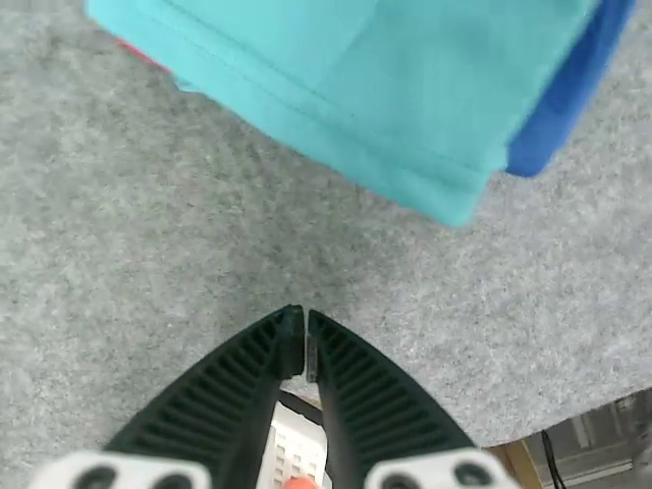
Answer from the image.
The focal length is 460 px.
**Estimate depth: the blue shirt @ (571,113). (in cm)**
Approximately 14.7 cm.

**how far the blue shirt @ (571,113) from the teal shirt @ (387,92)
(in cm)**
Best guess: 6.5 cm.

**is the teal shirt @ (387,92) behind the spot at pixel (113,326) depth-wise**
No

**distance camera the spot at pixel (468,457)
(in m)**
Roughly 0.077 m from the viewpoint.

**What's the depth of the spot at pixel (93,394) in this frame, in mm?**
It's about 263 mm away.

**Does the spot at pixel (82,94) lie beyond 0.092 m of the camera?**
Yes

